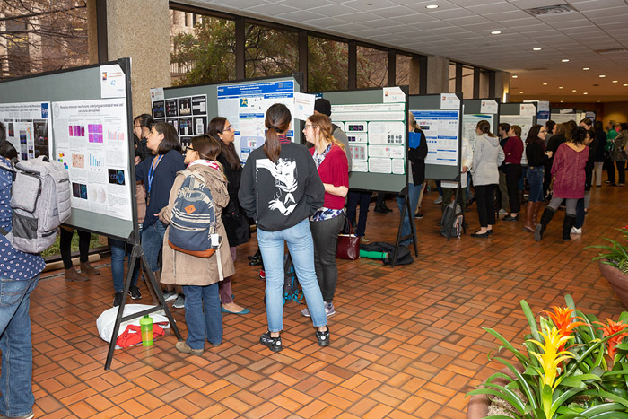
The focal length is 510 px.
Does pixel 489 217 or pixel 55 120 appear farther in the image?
pixel 489 217

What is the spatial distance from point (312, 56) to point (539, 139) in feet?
13.8

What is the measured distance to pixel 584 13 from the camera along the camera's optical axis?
785 centimetres

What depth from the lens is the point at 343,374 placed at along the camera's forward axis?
3.21 meters

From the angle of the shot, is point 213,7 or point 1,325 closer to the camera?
point 1,325

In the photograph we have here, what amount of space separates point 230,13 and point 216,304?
551cm

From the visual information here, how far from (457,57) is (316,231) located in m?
10.4

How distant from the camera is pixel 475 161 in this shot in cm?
706

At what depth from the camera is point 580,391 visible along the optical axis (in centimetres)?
190

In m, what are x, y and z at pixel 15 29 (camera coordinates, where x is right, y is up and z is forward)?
(-3.28, 1.98, 5.63)

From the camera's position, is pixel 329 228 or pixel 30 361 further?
pixel 329 228

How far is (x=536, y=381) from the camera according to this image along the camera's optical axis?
6.69ft

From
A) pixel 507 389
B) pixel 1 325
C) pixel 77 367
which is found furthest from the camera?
pixel 77 367

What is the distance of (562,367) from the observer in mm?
2105

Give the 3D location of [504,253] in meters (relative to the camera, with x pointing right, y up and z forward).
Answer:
(2.34, -0.54, 6.29)

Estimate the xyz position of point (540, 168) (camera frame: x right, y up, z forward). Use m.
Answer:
(3.51, 0.64, 7.94)

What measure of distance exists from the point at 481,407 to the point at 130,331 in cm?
260

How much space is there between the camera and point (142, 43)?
20.2 ft

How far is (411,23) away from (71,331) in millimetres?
7075

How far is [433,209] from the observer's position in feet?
31.1

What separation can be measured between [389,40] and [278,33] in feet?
8.88

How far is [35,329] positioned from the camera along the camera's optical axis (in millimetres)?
3951

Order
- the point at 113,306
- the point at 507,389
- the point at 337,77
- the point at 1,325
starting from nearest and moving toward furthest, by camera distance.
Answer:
the point at 507,389, the point at 1,325, the point at 113,306, the point at 337,77
